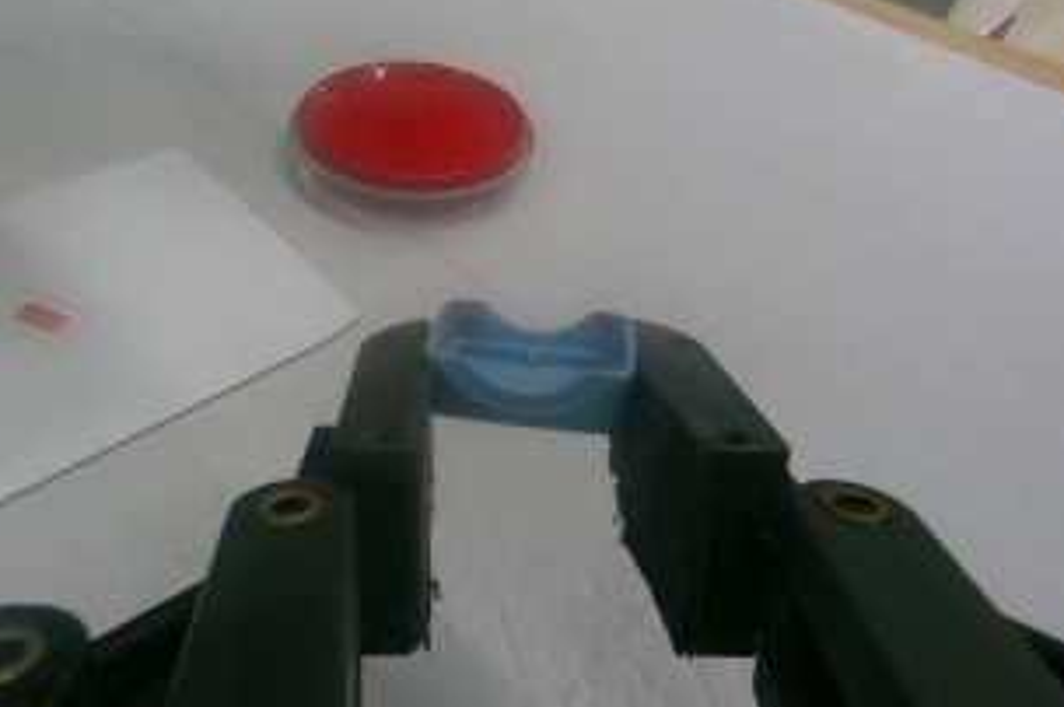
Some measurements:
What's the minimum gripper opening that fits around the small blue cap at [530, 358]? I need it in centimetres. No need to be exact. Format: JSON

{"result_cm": 1}

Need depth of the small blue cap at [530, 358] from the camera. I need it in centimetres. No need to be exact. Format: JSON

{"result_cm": 9}

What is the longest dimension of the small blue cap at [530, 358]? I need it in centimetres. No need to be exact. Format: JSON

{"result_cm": 2}

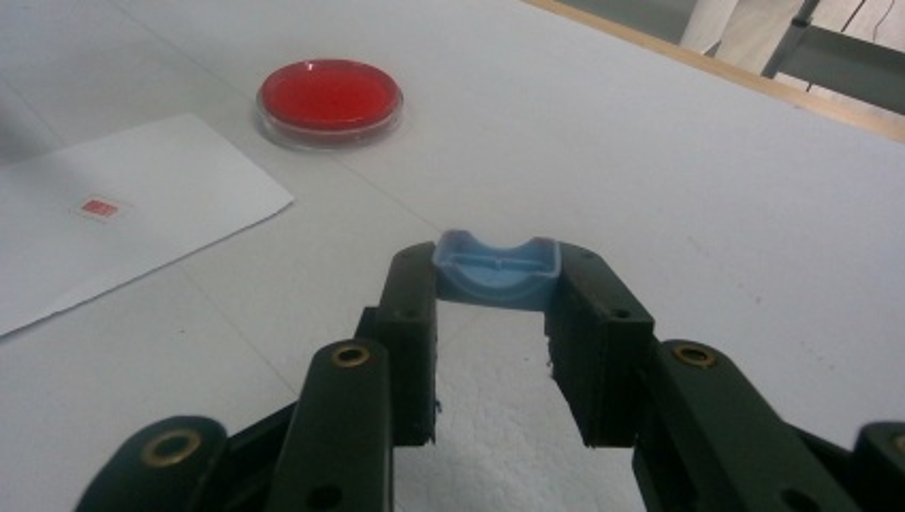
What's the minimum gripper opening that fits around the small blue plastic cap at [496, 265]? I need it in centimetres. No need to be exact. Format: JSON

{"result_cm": 1}

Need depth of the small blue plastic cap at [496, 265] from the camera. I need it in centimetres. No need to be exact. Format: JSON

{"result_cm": 8}

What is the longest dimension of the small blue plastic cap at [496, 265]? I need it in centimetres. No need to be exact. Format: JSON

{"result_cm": 2}

